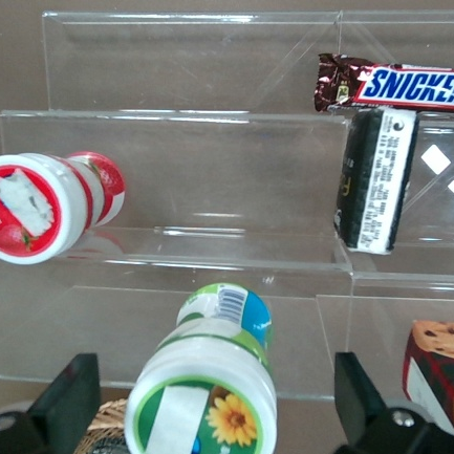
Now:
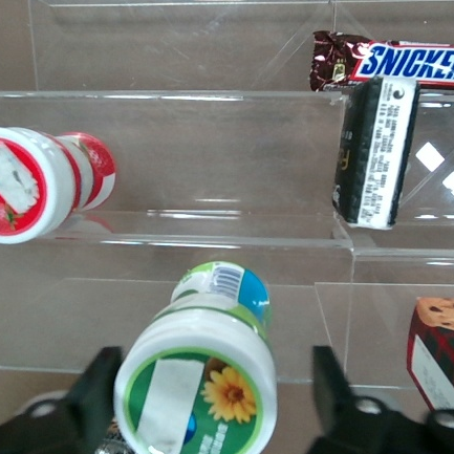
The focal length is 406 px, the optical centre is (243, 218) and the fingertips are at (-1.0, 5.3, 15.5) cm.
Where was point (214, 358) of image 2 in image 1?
[218, 386]
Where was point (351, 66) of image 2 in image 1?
[355, 88]
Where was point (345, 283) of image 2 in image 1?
[344, 305]
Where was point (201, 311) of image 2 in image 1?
[206, 340]
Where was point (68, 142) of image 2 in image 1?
[80, 163]
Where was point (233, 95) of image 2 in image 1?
[239, 118]
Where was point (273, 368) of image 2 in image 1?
[273, 394]
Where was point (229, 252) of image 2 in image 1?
[233, 273]
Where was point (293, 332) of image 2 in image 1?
[294, 351]
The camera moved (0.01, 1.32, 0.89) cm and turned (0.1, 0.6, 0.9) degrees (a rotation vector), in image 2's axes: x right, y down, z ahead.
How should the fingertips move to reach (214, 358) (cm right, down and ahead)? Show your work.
Match in image 1: (218, 386)
Lens distortion: small
With the camera's turn undone = (218, 386) rotated by (-0.1, -0.6, -0.9) degrees = (216, 387)
Parallax in y = 387 - 358 = 29 px
Pixels from centre = 387 - 218 = 169 px
Depth = (focal length * move down - pixels from centre * move ahead) / parallax = (406 * 1.32 - 169 * 0.89) / 29 = (535.92 - 150.41) / 29 = 385.51 / 29 = 13.3 cm
Right of the camera = (x - centre x) * depth / focal length = (214 - 243) * 13.3 / 406 = -1.0 cm
Down from the camera = (y - centre y) * depth / focal length = (358 - 218) * 13.3 / 406 = 4.6 cm
Offset = (right, down, depth) - fingertips = (-1.0, 4.6, 13.3) - (-1.0, 5.3, 15.5) = (0.0, -0.7, -2.2) cm
Would the fingertips close on that exact spot? yes
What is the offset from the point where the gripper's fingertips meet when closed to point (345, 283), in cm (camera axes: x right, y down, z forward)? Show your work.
Match in image 1: (344, 305)
Lens distortion: small
With the camera's turn undone = (344, 305) rotated by (-0.1, -0.6, -0.9) degrees = (341, 304)
Parallax in y = 304 - 283 = 21 px
Pixels from centre = 304 - 218 = 86 px
Depth = (focal length * move down - pixels from centre * move ahead) / parallax = (406 * 1.32 - 86 * 0.89) / 21 = (535.92 - 76.54) / 21 = 459.38 / 21 = 21.9 cm
Right of the camera = (x - centre x) * depth / focal length = (345 - 243) * 21.9 / 406 = 5.5 cm
Down from the camera = (y - centre y) * depth / focal length = (283 - 218) * 21.9 / 406 = 3.5 cm
Offset = (right, down, depth) - fingertips = (5.5, 3.5, 21.9) - (-1.0, 5.3, 15.5) = (6.5, -1.8, 6.4) cm
Would the fingertips close on that exact spot? no
